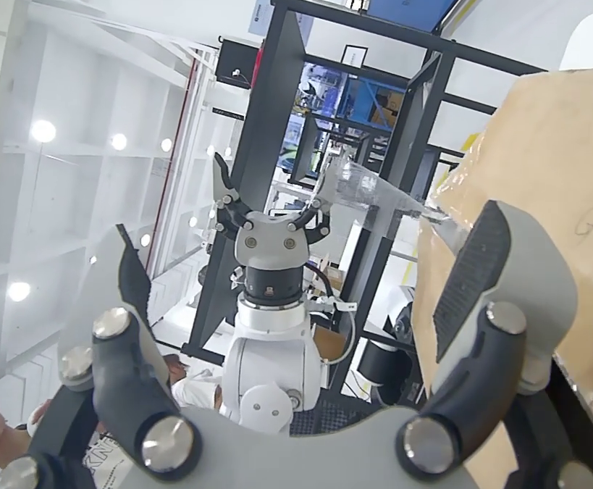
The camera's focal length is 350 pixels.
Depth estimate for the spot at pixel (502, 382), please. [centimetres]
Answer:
6.8
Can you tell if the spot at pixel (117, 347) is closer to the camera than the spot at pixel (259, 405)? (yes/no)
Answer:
yes
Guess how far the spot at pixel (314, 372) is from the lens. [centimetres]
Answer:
36.7
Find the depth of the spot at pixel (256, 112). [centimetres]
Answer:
67.4
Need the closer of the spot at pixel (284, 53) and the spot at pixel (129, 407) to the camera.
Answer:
spot at pixel (129, 407)
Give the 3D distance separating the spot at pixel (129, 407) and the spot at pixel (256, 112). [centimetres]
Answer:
66.9
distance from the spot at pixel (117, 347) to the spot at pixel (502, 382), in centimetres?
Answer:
7.8
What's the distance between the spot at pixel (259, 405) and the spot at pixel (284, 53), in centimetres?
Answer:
65.7
